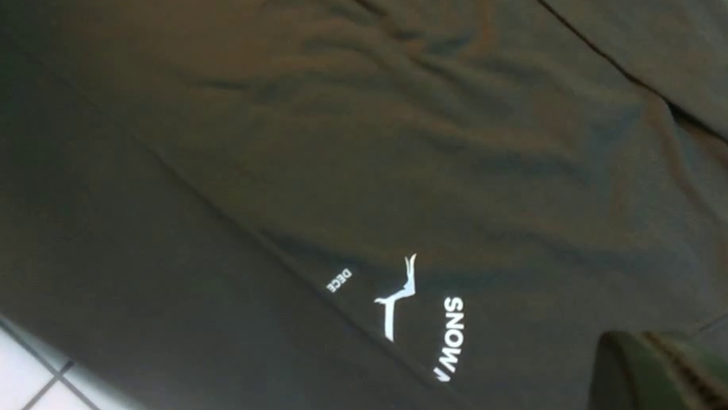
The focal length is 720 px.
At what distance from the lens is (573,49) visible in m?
0.413

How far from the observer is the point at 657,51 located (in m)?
0.422

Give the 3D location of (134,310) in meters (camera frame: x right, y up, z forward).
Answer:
(-0.103, -0.047, 0.329)

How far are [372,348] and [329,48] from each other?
159 millimetres

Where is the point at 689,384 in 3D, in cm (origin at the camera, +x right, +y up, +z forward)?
(4.2, -2.3, 9.3)

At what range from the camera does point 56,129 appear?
13.70 inches

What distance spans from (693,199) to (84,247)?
31.8 centimetres

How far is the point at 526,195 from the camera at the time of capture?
1.250 ft

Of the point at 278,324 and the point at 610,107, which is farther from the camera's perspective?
the point at 610,107

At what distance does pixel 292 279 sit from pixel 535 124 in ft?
0.521

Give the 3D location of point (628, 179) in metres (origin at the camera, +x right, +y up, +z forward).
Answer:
(0.146, 0.014, 0.395)

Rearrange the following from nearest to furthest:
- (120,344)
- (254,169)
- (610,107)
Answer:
1. (120,344)
2. (254,169)
3. (610,107)

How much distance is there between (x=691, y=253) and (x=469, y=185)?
0.418 ft

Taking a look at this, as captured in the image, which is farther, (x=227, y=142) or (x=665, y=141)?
(x=665, y=141)

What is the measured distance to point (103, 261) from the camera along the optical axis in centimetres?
33.2

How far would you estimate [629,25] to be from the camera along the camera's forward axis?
42.4 centimetres

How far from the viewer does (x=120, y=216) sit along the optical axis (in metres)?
0.340

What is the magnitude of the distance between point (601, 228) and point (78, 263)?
26.2 centimetres

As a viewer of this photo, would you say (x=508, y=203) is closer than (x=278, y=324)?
No

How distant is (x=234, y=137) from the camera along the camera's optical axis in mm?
362

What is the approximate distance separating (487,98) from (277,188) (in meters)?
0.126

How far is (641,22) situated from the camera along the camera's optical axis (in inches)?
16.78

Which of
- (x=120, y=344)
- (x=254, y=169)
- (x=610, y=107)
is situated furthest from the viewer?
(x=610, y=107)
